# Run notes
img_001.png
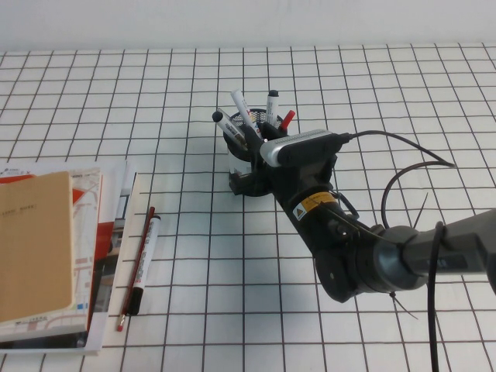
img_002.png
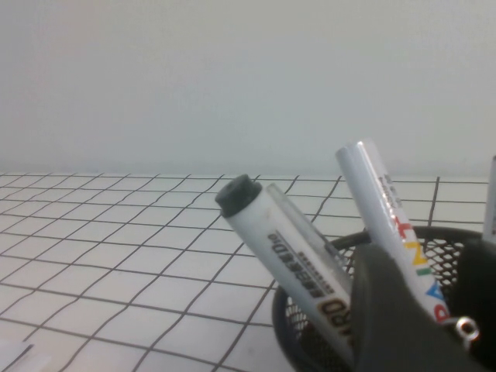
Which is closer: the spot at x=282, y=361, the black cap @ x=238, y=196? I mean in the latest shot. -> black cap @ x=238, y=196
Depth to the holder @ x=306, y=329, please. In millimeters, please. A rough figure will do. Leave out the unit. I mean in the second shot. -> 159
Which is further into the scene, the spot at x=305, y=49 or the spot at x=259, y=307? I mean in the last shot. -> spot at x=305, y=49
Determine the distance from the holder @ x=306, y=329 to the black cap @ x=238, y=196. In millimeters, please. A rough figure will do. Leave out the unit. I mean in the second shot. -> 54
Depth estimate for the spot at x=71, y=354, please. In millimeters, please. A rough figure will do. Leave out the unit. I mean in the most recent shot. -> 317
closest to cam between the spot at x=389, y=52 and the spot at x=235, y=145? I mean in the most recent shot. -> spot at x=389, y=52
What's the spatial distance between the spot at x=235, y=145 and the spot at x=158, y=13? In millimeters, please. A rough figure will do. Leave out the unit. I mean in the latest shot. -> 176
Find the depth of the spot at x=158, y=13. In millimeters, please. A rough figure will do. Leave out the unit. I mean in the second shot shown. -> 544
